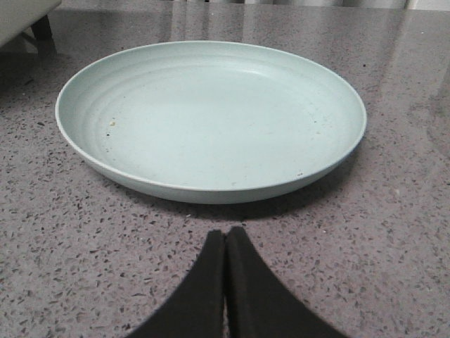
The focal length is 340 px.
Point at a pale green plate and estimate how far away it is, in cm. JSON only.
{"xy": [211, 115], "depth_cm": 26.5}
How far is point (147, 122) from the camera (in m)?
0.253
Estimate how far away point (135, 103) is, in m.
0.274
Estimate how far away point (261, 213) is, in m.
0.192
